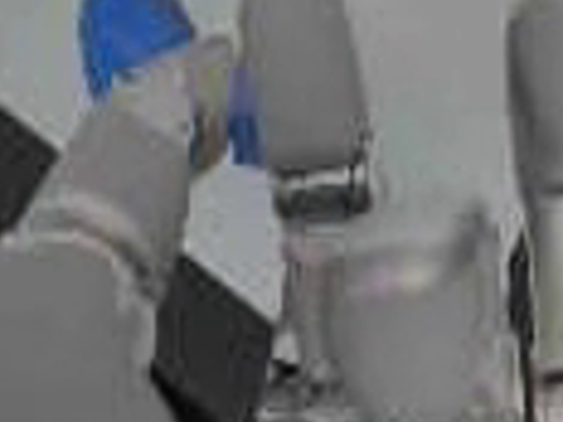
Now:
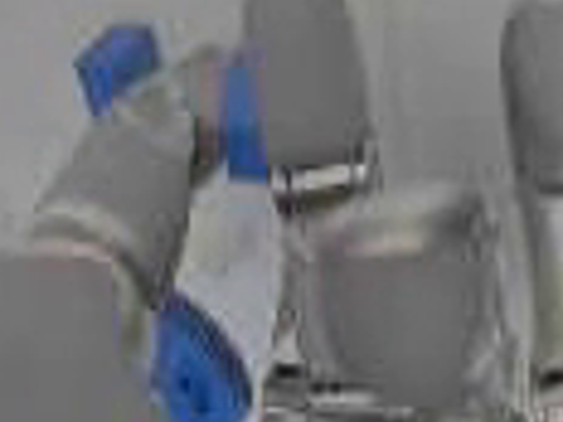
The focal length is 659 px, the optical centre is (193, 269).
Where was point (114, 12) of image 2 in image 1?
out of view
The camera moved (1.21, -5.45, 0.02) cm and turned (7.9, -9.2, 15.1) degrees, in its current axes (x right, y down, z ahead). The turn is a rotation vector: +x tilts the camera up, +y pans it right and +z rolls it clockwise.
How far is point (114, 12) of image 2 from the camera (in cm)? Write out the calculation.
Same point in image 1: out of view, so can't triangulate
Estimated depth ≈ 15.5 cm
